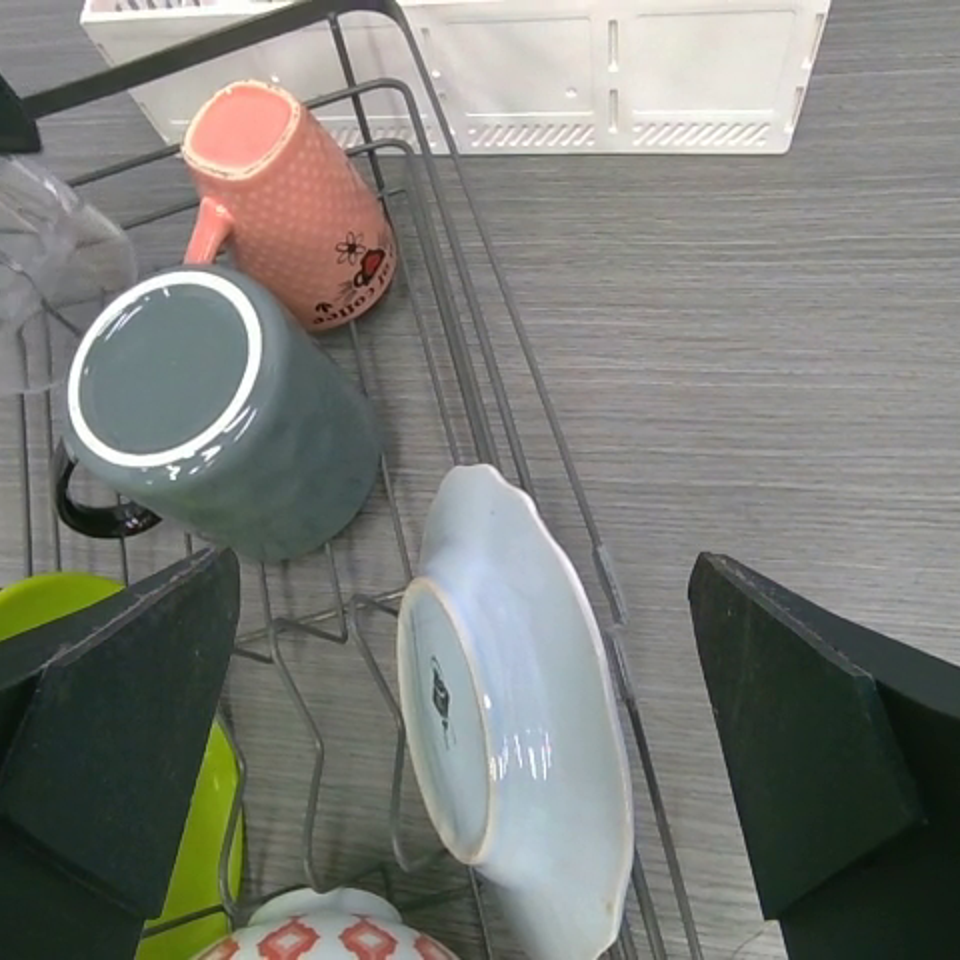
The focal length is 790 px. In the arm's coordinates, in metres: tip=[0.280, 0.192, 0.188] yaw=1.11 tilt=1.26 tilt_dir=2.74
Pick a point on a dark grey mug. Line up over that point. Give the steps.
Dark grey mug: at (213, 415)
Where the gripper would land: (504, 626)
Offset right in the image ≈ -0.093 m
Offset up in the image ≈ 0.070 m
Image right, in the arm's axes = (cos(yaw), sin(yaw)) = (cos(1.11), sin(1.11)) = (0.445, 0.896)
Image up, in the arm's axes = (-sin(yaw), cos(yaw)) = (-0.896, 0.445)
Move = offset right × image right + offset up × image up = -0.093 × (0.445, 0.896) + 0.070 × (-0.896, 0.445) = (-0.104, -0.052) m
Target = tip + move = (0.280, 0.192) + (-0.104, -0.052) = (0.176, 0.140) m
Length of the move = √((-0.104)² + (-0.052)²) = 0.116 m
Lined up to begin with (within 0.02 m)? 0.116 ≥ 0.02, so no
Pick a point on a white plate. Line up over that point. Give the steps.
White plate: at (509, 709)
Where the gripper would land: (504, 626)
Offset right in the image ≈ 0.000 m
Offset up in the image ≈ -0.020 m
Image right, in the arm's axes = (cos(yaw), sin(yaw)) = (cos(1.11), sin(1.11)) = (0.445, 0.896)
Image up, in the arm's axes = (-sin(yaw), cos(yaw)) = (-0.896, 0.445)
Move = offset right × image right + offset up × image up = 0.000 × (0.445, 0.896) + (-0.020) × (-0.896, 0.445) = (0.018, -0.009) m
Target = tip + move = (0.280, 0.192) + (0.018, -0.009) = (0.298, 0.183) m
Length of the move = √(0.018² + (-0.009)²) = 0.02012 m
Lined up to begin with (within 0.02 m)? 0.02012 ≥ 0.02, so no
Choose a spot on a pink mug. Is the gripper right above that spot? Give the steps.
Pink mug: at (287, 201)
Where the gripper would land: (504, 626)
Offset right in the image ≈ -0.082 m
Offset up in the image ≈ 0.160 m
Image right, in the arm's axes = (cos(yaw), sin(yaw)) = (cos(1.11), sin(1.11)) = (0.445, 0.896)
Image up, in the arm's axes = (-sin(yaw), cos(yaw)) = (-0.896, 0.445)
Move = offset right × image right + offset up × image up = -0.082 × (0.445, 0.896) + 0.160 × (-0.896, 0.445) = (-0.180, -0.002) m
Target = tip + move = (0.280, 0.192) + (-0.180, -0.002) = (0.100, 0.190) m
Length of the move = √((-0.180)² + (-0.002)²) = 0.180 m
Lined up (within 0.02 m)? 0.180 ≥ 0.02, so no
